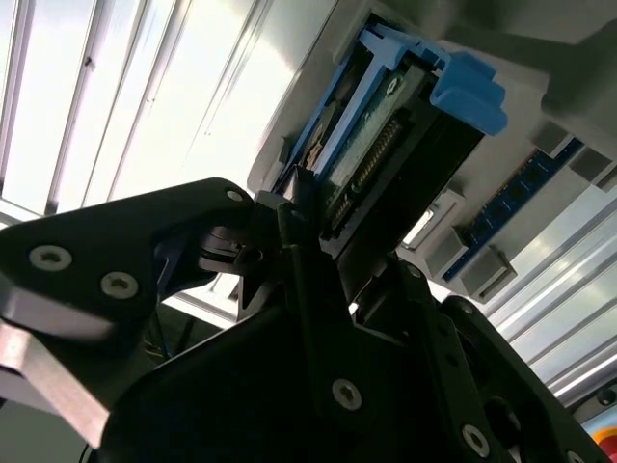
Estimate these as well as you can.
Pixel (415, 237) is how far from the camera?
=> about 27.7 cm
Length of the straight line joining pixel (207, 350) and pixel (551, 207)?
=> about 28.2 cm
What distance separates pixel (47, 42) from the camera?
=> about 23.4 cm
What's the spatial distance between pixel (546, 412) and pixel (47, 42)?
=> about 30.5 cm
